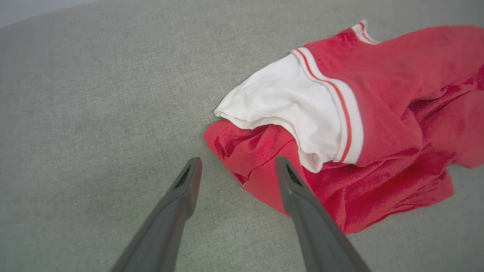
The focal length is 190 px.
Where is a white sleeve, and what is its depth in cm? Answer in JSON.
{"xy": [287, 102], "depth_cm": 15.7}
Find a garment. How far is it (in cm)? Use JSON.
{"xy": [378, 113], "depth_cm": 14.2}
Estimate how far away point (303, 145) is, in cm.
15.0
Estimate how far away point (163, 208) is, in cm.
6.9
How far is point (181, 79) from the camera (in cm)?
20.3
